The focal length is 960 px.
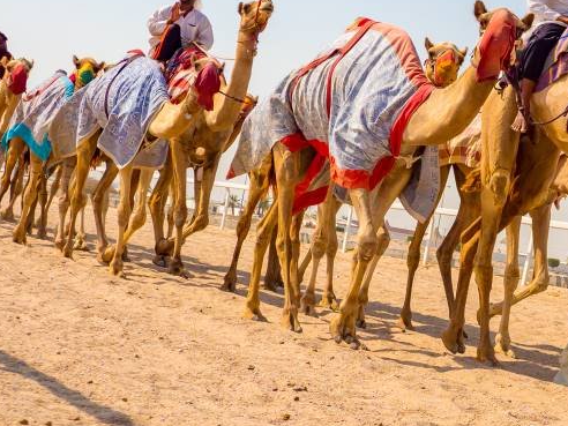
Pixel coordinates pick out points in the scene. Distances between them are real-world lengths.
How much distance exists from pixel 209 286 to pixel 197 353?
4372 mm

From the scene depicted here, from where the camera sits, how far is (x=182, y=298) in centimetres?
993

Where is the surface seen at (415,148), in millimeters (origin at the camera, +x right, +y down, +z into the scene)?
(1122, -553, 8188)

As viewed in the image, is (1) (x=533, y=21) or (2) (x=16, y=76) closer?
(1) (x=533, y=21)

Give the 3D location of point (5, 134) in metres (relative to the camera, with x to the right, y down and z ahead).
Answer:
(-4.35, -1.24, 15.48)

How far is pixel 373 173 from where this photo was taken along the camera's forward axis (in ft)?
27.2

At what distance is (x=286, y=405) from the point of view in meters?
5.88

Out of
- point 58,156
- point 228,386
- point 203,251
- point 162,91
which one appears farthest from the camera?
point 203,251

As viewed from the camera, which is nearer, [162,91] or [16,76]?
[162,91]

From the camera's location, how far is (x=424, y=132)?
761 cm

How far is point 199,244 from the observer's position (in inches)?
704

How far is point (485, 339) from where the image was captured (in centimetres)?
824

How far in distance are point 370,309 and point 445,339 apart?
2.94 meters

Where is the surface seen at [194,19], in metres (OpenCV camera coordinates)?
(-1.23, -2.68, 13.30)

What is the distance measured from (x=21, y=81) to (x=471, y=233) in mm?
8446

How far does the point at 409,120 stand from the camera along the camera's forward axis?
7833 mm

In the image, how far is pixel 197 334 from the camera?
782cm

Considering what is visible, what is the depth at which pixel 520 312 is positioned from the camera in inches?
491

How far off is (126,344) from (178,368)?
2.32 ft

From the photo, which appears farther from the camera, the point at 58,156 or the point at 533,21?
the point at 58,156

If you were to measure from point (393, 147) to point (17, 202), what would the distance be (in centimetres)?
1770

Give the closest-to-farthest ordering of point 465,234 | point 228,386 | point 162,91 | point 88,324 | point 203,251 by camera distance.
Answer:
point 228,386 < point 88,324 < point 465,234 < point 162,91 < point 203,251

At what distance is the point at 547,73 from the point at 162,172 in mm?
6124
